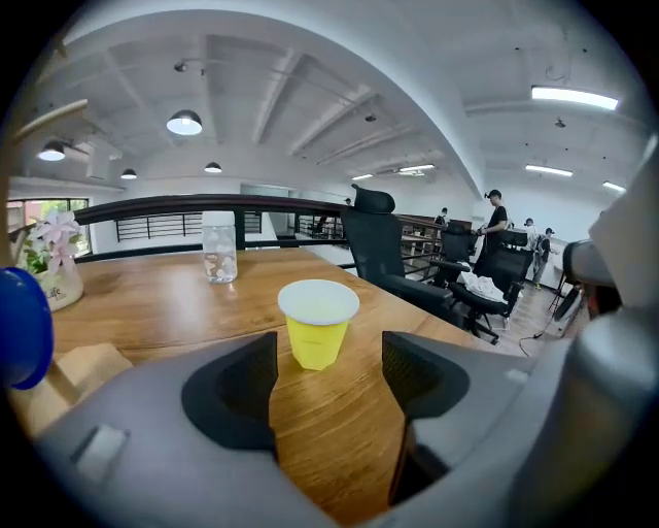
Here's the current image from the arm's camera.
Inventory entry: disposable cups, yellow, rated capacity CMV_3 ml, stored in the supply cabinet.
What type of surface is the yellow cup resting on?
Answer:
A wooden tabletop
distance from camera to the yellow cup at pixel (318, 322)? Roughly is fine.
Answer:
approx. 0.1 m
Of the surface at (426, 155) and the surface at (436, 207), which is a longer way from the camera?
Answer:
the surface at (436, 207)
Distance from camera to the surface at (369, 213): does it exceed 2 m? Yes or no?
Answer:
no
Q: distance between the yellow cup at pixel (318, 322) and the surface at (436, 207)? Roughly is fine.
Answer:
approx. 6.4 m
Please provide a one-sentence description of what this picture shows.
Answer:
A gripper's two jaws are open near a yellow cup on a wooden table, with a clear bottle, a pot of pink flowers, office chairs and several people in a large white room beyond.
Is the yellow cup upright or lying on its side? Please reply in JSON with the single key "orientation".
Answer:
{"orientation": "upright"}
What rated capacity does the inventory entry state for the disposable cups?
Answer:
CMV_3 ml
